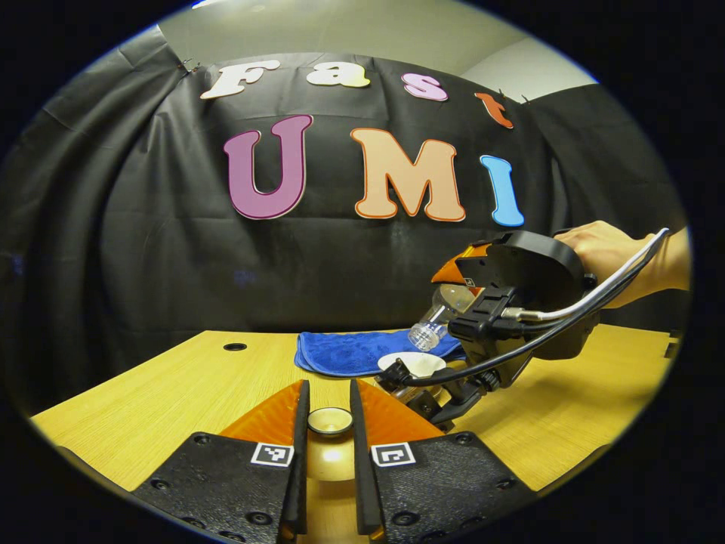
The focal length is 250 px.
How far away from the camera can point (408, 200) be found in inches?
24.49

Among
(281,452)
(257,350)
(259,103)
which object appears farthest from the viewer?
(259,103)

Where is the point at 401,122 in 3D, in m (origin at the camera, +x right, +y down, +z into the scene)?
(0.144, -0.537, 0.629)

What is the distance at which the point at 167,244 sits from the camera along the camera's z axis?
0.493m

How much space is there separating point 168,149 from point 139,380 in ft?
2.392

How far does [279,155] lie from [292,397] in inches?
25.05

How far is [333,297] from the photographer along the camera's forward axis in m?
0.612

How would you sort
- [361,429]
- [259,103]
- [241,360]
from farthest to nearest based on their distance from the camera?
[259,103], [241,360], [361,429]

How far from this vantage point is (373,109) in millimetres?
612

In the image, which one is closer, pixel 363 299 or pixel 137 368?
pixel 137 368

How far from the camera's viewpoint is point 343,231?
60.0 centimetres

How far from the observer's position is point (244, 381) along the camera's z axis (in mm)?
285

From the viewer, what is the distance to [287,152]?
483 mm

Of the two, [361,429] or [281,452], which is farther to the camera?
[361,429]

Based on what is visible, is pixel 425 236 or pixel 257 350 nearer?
pixel 257 350

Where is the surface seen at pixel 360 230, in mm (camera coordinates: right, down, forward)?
(-3, -121, 608)

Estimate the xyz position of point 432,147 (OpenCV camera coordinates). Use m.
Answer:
(0.231, -0.436, 0.642)

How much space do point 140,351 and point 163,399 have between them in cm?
46.7

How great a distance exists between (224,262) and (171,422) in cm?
48.4

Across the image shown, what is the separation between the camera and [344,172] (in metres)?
0.593

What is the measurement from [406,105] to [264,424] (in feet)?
3.083

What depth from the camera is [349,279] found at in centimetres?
61.4

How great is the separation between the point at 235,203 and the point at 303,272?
0.909 feet
